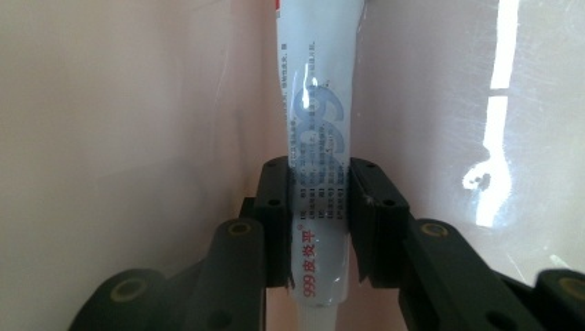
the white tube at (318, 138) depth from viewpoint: 88 mm.
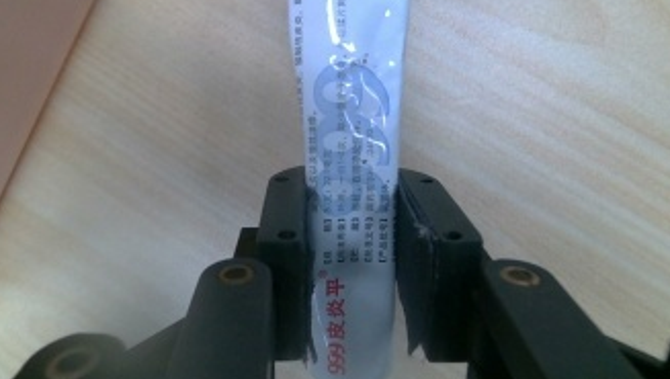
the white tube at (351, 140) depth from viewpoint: 89 mm.
